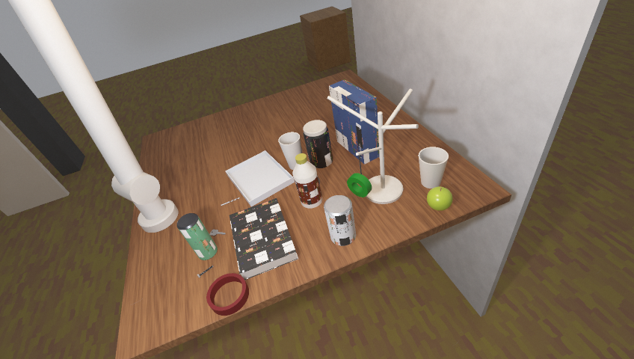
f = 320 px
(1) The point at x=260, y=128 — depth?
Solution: 129.5 cm
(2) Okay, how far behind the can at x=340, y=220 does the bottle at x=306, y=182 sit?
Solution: 12.0 cm
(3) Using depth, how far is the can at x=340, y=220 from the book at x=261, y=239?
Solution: 22.5 cm
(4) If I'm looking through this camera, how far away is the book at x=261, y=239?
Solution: 82.0 cm
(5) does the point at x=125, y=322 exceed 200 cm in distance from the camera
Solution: No
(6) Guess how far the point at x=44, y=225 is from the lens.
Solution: 223.2 cm
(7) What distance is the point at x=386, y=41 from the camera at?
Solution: 123.3 cm
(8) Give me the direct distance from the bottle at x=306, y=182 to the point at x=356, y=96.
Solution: 29.0 cm
